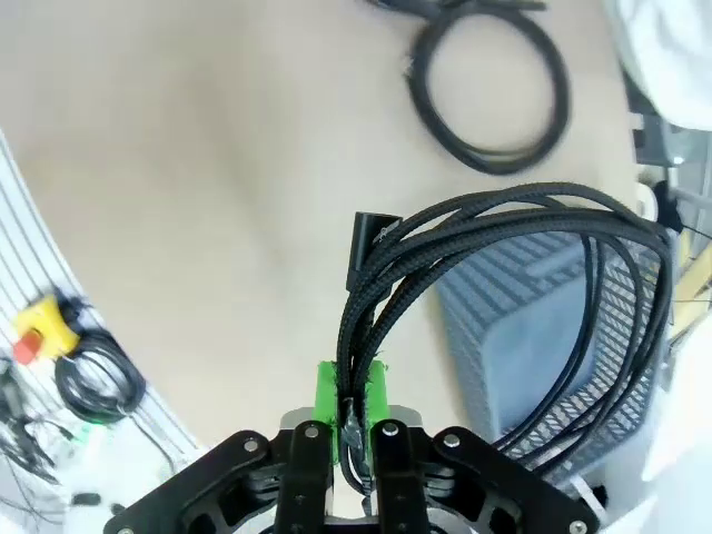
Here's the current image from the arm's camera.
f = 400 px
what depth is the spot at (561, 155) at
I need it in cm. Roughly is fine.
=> About 36 centimetres.
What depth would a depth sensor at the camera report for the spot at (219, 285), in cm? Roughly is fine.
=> 35 centimetres, roughly.
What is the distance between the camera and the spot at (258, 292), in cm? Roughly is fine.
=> It's roughly 36 centimetres from the lens.
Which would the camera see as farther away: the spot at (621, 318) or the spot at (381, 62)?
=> I think the spot at (621, 318).
